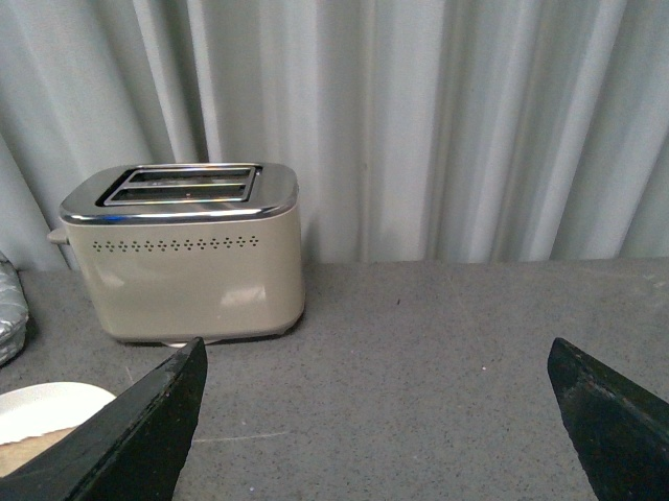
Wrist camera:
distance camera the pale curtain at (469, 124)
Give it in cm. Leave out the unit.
61
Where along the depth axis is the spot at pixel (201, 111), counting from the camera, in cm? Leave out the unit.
60
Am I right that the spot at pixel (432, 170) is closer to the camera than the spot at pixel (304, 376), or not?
No
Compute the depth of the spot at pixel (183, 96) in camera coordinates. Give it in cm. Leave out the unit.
57
